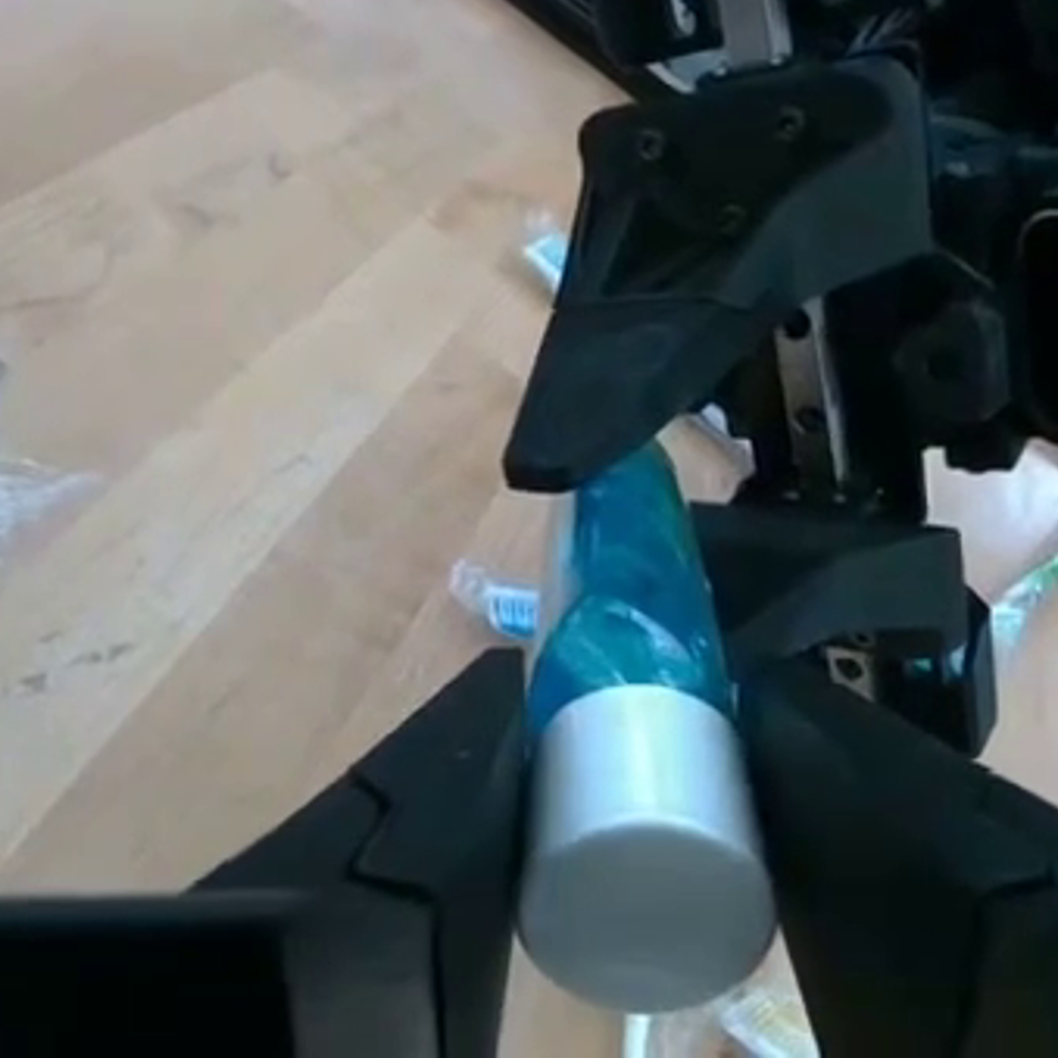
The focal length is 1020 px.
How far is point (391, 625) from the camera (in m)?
0.31
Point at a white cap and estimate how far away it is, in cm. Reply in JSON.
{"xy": [647, 906], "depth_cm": 8.1}
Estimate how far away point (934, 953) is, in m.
0.06
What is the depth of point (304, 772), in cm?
27.3
